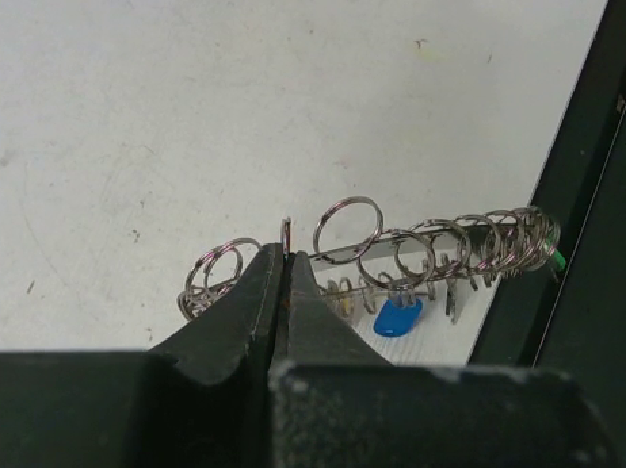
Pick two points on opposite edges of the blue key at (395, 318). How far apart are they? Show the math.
Actual size ≈ 2.8 cm
Edge pixels: (375, 319), (418, 318)
Apparent size = √((418 - 375)² + (319 - 318)²) = 43 px
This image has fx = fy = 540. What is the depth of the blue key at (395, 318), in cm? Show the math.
Depth = focal length · actual size / apparent size = 540 · 2.8 / 43 = 35.2 cm
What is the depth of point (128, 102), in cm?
46.0
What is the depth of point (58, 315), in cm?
43.7
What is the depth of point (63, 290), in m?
0.44
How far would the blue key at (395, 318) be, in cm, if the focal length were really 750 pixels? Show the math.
Depth = focal length · actual size / apparent size = 750 · 2.8 / 43 = 48.8 cm
